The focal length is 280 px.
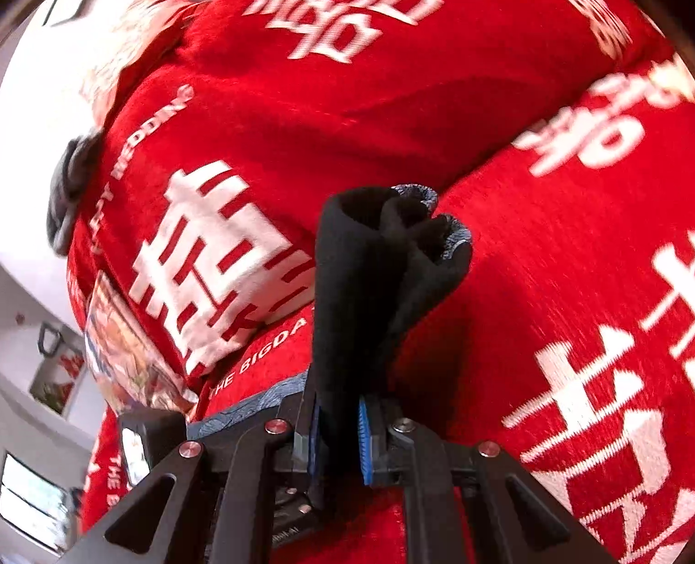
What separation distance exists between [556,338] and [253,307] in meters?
0.41

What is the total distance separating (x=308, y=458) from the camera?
2.57 inches

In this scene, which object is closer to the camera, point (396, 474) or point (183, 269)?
point (396, 474)

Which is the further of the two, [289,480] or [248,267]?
[248,267]

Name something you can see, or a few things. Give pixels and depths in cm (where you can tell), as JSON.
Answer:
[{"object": "red blanket", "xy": [504, 286], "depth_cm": 19.5}, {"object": "pants", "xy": [371, 272]}]

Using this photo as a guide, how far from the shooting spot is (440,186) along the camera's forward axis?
0.35 meters

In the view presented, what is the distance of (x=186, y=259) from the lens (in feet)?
1.41

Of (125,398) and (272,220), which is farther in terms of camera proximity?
(125,398)

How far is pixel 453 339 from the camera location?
0.664 ft

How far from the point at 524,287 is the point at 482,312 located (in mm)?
39

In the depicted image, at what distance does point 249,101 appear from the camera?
0.34 metres

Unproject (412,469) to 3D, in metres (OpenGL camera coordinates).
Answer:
(0.017, -0.047, -0.058)

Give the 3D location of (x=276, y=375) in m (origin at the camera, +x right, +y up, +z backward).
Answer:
(-0.094, -0.124, -0.353)

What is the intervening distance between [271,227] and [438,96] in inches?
11.13

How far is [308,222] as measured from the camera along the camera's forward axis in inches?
14.69

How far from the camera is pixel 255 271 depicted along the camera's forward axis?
39.7cm

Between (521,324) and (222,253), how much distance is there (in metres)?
0.40

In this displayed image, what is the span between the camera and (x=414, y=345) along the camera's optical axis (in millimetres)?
231
